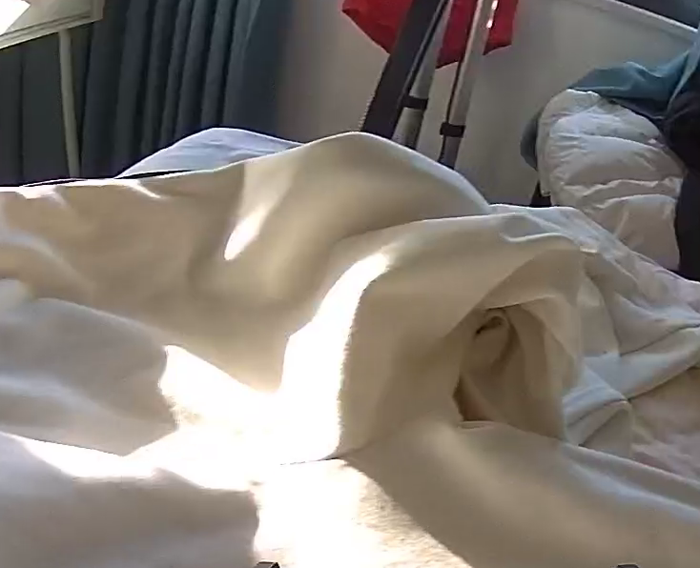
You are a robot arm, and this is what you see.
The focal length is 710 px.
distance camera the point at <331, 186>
0.47 metres
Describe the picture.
A rumpled cream blanket lies in patches of sunlight, with dark curtains, metal poles, something red and a puffy white item behind it.
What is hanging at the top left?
Dark blue-grey curtains
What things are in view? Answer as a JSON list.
["cream blanket", "dark curtains", "red fabric item", "metal poles", "white puffy jacket or quilt", "blue cloth", "wall"]
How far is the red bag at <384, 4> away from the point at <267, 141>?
0.85 metres
